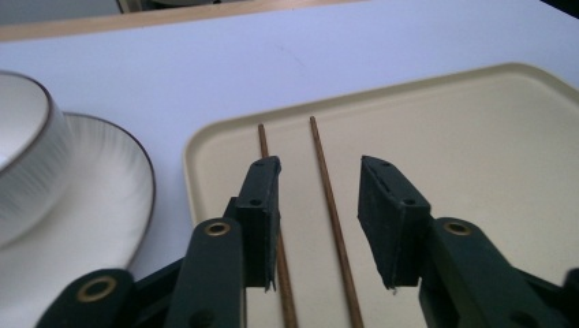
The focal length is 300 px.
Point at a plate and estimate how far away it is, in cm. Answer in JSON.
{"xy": [83, 241], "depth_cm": 18.0}
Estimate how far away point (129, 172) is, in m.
0.204
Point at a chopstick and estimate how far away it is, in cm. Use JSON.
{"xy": [336, 228], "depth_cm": 19.4}
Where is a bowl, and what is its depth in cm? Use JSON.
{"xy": [34, 105], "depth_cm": 17.7}
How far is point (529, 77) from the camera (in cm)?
31.6
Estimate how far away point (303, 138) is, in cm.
24.8
